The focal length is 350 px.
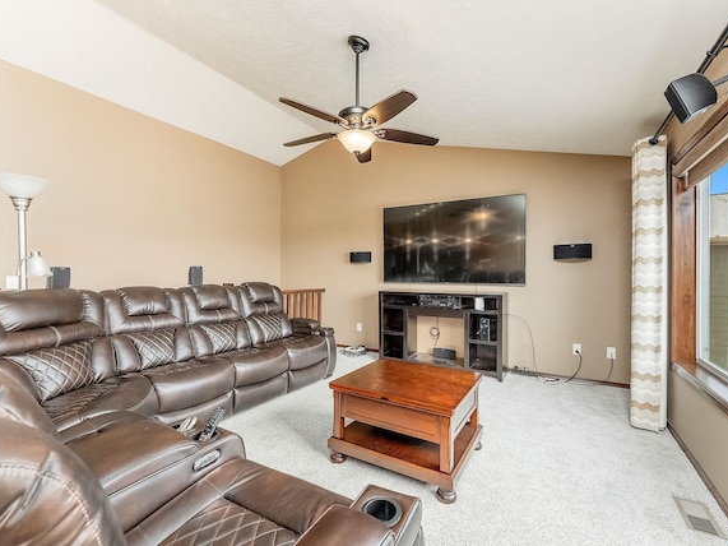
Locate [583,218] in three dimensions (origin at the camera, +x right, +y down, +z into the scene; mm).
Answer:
(2391, -590, 3739)

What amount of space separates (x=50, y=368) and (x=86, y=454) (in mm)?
1430

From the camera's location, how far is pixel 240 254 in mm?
5764

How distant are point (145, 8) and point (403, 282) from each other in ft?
12.4

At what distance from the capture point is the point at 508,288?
4.18 meters

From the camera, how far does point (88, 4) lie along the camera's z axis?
10.0ft

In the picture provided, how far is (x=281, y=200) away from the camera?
637 cm

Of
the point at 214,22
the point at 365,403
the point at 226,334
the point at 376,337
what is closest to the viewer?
the point at 365,403

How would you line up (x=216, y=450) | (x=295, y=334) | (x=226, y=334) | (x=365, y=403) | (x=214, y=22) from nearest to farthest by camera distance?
(x=216, y=450)
(x=365, y=403)
(x=214, y=22)
(x=226, y=334)
(x=295, y=334)

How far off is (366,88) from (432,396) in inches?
100

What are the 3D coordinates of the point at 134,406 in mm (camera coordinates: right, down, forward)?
(-1379, 804, 2193)

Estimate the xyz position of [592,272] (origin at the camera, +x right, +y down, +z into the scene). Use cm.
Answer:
(246, -1, 370)

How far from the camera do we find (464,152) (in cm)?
444

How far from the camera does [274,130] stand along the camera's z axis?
5.36 metres

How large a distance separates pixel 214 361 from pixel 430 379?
1.77 metres

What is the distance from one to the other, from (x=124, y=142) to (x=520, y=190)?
4.71 meters

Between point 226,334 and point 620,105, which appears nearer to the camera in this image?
point 620,105

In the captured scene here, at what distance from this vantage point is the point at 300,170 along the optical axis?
240 inches

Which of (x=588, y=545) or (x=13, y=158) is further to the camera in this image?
(x=13, y=158)

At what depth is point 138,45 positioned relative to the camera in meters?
3.50

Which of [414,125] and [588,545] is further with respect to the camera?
[414,125]

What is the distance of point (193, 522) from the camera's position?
1106mm

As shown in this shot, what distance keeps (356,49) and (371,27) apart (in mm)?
248
